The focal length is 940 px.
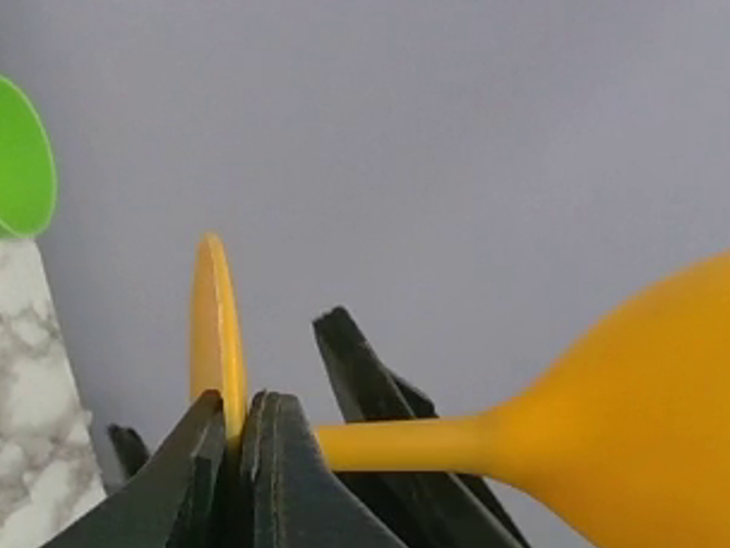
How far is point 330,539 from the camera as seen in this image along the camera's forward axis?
86mm

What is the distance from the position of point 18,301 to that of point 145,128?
18.2 cm

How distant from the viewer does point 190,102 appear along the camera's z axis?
0.791 m

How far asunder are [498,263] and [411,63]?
0.570ft

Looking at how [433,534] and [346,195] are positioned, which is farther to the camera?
[346,195]

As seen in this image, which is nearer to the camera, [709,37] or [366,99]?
[709,37]

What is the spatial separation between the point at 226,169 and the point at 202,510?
717 mm

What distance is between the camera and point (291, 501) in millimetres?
96

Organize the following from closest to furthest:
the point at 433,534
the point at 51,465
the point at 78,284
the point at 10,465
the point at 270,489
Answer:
the point at 270,489, the point at 433,534, the point at 10,465, the point at 51,465, the point at 78,284

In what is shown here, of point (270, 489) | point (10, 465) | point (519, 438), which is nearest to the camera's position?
point (270, 489)

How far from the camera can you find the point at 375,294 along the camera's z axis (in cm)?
79.6

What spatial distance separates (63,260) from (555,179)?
43.2 cm

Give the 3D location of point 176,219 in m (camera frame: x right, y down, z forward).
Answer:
(-0.165, -0.047, 0.811)

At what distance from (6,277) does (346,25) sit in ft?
1.117

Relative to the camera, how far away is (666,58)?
720mm

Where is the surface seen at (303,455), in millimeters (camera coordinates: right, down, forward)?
(-7, 21, 111)

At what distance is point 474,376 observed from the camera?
795 millimetres

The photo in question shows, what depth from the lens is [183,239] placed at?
2.667 ft

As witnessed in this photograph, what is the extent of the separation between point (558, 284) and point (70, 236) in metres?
0.423

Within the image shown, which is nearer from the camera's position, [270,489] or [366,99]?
[270,489]

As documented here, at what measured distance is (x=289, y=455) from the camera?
110mm

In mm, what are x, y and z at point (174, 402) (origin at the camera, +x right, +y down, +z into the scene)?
(-174, 117, 843)

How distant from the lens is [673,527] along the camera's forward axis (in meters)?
0.148
